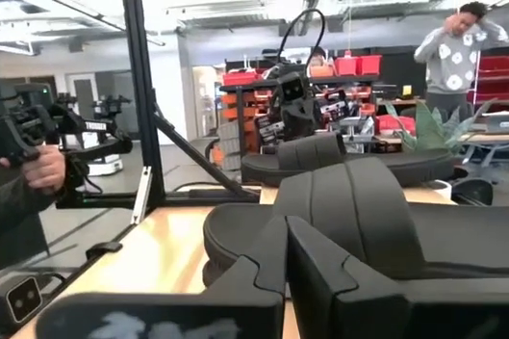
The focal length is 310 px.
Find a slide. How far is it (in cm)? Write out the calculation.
Location: (304, 154)
Opposite edges: (241, 159), (453, 159)
Span in the image = 453 - 241 = 212 px
Actual span ~ 25.2 cm
Depth = focal length * actual span / span in the image = 310 * 25.2 / 212 = 36.8 cm
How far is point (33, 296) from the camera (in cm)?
39.6
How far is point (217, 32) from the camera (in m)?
4.325
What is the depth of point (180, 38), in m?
4.391
